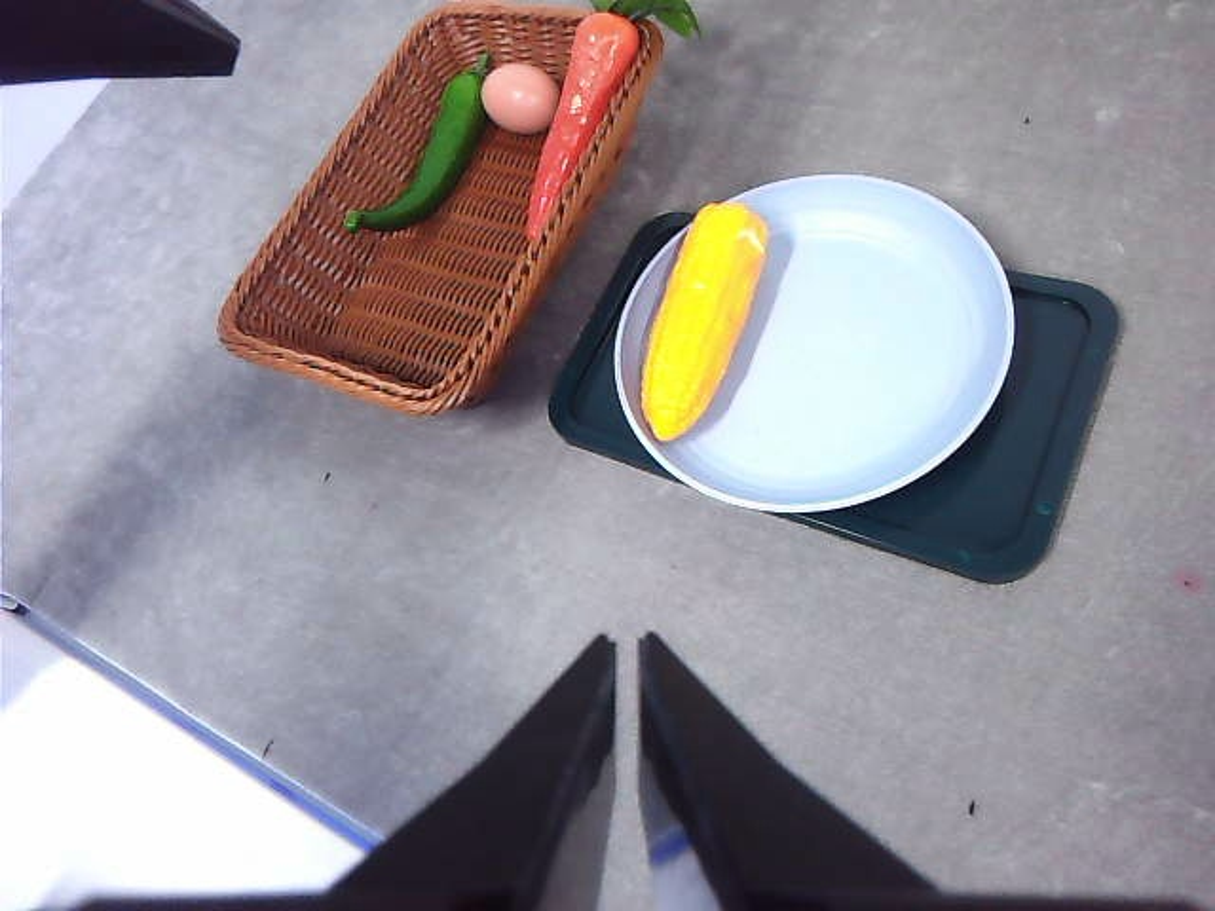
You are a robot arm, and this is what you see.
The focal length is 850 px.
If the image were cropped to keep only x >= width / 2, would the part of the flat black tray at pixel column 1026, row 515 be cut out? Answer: no
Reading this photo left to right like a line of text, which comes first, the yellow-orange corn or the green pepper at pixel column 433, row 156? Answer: the green pepper
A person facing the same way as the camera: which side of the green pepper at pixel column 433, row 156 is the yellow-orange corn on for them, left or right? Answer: right
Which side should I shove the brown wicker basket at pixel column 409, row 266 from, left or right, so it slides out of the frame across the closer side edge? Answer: right
